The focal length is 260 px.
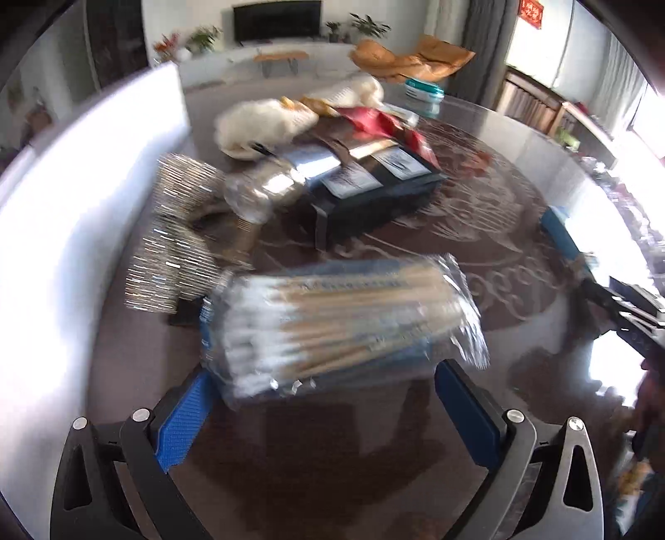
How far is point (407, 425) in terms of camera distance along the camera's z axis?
0.108 meters

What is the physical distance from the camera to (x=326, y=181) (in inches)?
5.71

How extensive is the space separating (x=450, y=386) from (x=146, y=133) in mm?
317

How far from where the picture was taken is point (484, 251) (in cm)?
16.9

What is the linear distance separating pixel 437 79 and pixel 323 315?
6.594 ft

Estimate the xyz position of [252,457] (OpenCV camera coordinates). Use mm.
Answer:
(-35, 80, 97)

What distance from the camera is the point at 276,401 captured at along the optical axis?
11.3 centimetres

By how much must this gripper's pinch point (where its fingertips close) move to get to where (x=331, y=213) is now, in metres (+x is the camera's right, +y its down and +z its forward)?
(0.003, -0.074, 0.003)

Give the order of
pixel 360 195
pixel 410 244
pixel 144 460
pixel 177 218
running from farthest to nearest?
pixel 410 244, pixel 360 195, pixel 177 218, pixel 144 460

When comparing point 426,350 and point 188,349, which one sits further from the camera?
point 188,349

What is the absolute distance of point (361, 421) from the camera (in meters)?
0.109

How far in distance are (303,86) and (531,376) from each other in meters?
0.534

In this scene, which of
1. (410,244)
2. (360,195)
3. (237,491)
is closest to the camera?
(237,491)

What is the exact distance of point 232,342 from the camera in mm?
90

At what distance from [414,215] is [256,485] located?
201mm

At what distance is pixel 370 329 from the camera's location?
96mm

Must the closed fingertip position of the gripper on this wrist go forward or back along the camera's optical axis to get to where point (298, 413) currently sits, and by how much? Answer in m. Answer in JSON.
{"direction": "back", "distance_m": 0.021}

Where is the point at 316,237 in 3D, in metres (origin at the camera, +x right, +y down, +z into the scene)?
(-0.006, -0.030, 0.155)

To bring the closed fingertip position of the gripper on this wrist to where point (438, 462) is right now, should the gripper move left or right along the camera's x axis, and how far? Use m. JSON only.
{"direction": "right", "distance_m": 0.056}

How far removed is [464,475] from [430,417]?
0.136 feet

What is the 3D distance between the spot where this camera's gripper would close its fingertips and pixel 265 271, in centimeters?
6.0

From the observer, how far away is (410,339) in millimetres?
95

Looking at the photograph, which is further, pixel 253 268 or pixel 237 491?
pixel 253 268

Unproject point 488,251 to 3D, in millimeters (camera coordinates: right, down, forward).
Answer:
(126, -27, 170)

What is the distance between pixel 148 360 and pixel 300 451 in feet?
0.319

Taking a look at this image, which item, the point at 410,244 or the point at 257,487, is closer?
the point at 257,487

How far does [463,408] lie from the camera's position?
7.8cm
